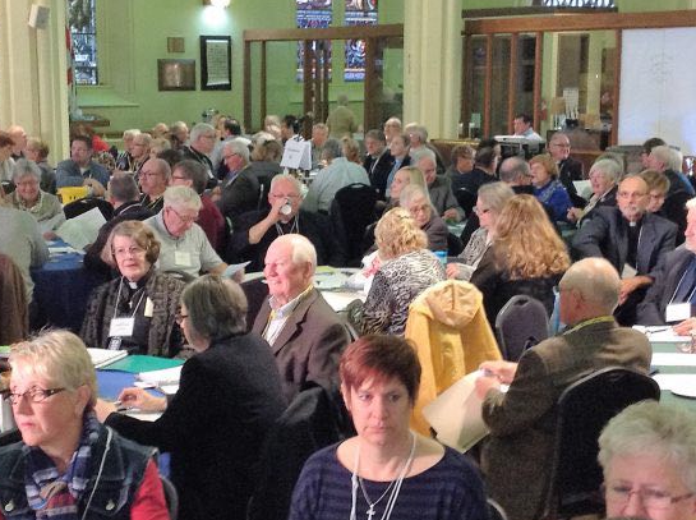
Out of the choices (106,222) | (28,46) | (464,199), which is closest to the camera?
(106,222)

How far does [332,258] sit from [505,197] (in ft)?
6.52

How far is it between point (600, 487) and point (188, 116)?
47.8 feet

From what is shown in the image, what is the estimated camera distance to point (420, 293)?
553 centimetres

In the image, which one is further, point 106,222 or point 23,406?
point 106,222

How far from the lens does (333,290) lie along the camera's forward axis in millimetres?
6879

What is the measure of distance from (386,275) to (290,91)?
1378 centimetres

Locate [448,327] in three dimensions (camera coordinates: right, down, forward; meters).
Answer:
(0.40, 0.27, 5.02)

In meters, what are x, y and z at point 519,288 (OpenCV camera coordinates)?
(0.85, 0.14, 6.23)

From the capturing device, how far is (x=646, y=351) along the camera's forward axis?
178 inches

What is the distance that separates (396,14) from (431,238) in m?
13.7

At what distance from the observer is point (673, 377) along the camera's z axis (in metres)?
4.94

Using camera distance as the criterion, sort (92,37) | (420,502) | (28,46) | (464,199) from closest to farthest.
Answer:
(420,502) → (464,199) → (28,46) → (92,37)

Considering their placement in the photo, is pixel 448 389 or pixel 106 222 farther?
pixel 106 222

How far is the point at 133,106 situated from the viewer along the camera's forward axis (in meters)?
17.9

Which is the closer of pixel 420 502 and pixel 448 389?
pixel 420 502

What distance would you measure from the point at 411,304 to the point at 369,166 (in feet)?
24.2

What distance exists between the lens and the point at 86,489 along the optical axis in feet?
9.76

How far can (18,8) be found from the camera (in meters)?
12.2

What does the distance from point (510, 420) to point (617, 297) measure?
0.59m

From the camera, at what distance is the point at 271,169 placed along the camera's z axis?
9894mm

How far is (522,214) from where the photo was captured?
20.1 ft

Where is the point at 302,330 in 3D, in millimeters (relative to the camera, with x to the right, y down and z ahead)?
(-176, 268, 4756)
